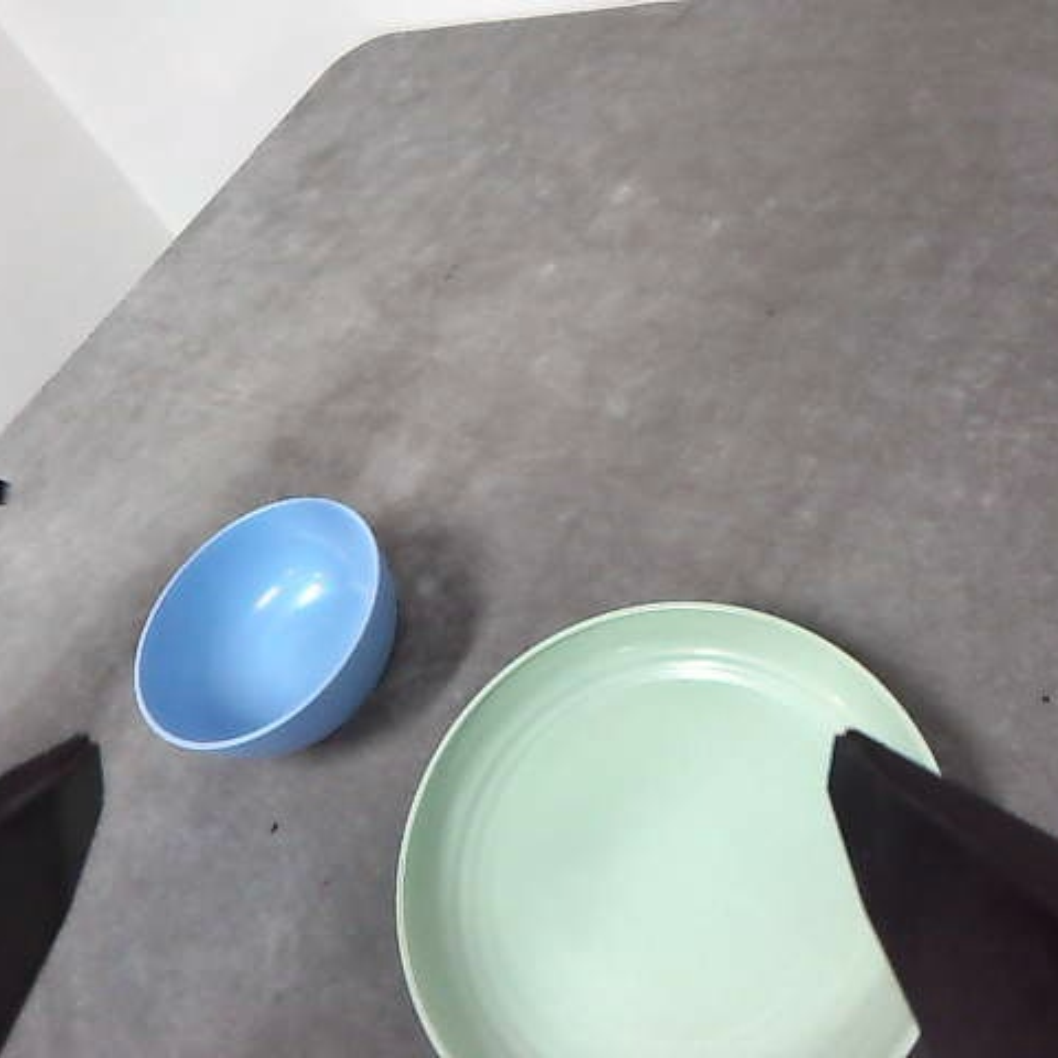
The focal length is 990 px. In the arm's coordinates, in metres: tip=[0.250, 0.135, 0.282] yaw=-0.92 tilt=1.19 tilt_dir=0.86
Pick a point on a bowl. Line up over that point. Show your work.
Bowl: at (267, 629)
Where the gripper would land: below the image
Gap right in the image ≈ -0.233 m
Gap up in the image ≈ 0.258 m
Image right, in the arm's axes = (cos(yaw), sin(yaw)) = (cos(-0.92), sin(-0.92)) = (0.606, -0.796)
Image up, in the arm's axes = (-sin(yaw), cos(yaw)) = (0.796, 0.606)
Move = gap right × image right + gap up × image up = -0.233 × (0.606, -0.796) + 0.258 × (0.796, 0.606) = (0.064, 0.342) m
New position = tip + move = (0.250, 0.135) + (0.064, 0.342) = (0.314, 0.477) m
Distance to move = √(0.064² + 0.342²) = 0.348 m
Lined up before the move (within 0.02 m)? 0.348 ≥ 0.02, so no
